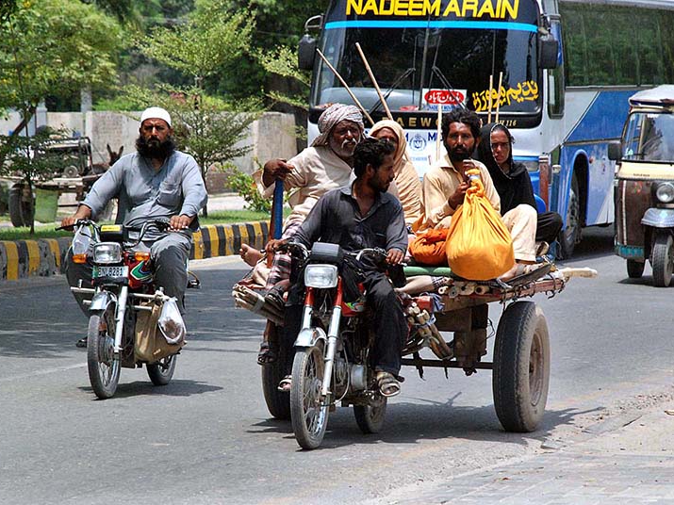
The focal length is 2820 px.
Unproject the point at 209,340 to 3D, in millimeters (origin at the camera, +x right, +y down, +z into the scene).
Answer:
(-1021, 707, 22645)

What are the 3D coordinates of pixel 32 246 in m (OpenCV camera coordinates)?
(-3.48, -0.07, 32.26)

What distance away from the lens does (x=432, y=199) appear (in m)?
15.1

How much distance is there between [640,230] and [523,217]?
1721 cm

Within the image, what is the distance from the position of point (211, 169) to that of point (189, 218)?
158 feet

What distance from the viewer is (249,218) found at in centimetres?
4638

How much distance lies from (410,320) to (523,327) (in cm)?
88

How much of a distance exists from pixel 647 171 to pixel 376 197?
1850 centimetres

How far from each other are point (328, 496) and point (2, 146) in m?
26.9

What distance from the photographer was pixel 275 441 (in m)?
14.2

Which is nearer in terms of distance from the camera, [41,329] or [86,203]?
[86,203]

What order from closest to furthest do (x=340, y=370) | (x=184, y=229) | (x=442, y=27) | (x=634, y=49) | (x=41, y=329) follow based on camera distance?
1. (x=340, y=370)
2. (x=184, y=229)
3. (x=41, y=329)
4. (x=442, y=27)
5. (x=634, y=49)

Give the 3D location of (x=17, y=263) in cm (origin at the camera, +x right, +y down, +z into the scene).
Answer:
(-358, 12, 3159)

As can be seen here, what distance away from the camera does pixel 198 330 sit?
2382 centimetres

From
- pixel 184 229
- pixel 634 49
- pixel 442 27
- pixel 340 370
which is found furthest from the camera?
pixel 634 49

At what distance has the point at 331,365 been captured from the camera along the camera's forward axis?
13149mm

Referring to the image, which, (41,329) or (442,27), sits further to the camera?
(442,27)

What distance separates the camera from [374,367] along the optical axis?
1374 centimetres

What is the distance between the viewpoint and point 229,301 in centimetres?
2797

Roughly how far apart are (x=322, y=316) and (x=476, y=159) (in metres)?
3.26

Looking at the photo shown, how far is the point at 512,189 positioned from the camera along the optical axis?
53.7 ft

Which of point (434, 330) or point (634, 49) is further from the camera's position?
point (634, 49)

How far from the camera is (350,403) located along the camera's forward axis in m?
14.0
